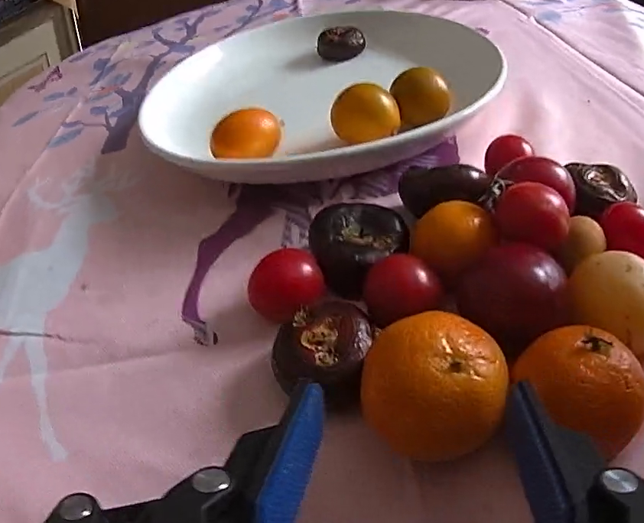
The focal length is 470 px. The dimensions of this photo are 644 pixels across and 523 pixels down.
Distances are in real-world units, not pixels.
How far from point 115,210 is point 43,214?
0.068 metres

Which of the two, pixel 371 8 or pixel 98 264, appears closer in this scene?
pixel 98 264

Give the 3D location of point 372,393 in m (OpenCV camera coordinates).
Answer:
(0.014, 0.038, 0.132)

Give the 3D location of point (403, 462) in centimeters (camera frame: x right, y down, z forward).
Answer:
(2.5, 6.6, 14.3)

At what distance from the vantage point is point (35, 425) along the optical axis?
0.573 ft

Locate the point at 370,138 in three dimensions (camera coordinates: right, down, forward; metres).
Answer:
(0.025, -0.067, 0.249)

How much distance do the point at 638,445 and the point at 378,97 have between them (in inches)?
8.23

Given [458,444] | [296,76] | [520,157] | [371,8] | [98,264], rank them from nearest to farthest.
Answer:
[458,444]
[520,157]
[98,264]
[296,76]
[371,8]

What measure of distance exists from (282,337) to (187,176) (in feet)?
0.546

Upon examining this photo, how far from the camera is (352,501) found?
0.136m

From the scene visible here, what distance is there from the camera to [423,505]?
0.427ft

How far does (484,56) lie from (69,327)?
1.026 ft

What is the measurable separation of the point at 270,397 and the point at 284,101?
0.237 metres

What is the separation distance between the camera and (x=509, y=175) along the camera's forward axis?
193 millimetres

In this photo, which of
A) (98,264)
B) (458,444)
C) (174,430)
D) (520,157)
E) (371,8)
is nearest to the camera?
(458,444)

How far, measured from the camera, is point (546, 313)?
0.145 metres

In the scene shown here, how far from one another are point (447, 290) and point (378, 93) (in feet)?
0.411

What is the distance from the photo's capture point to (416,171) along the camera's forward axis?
0.210 meters

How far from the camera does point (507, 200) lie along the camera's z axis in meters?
0.170

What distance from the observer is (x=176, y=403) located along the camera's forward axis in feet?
0.577

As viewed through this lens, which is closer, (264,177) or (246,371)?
(246,371)

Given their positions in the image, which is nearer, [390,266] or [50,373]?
[390,266]

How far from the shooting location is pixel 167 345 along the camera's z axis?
19.9cm
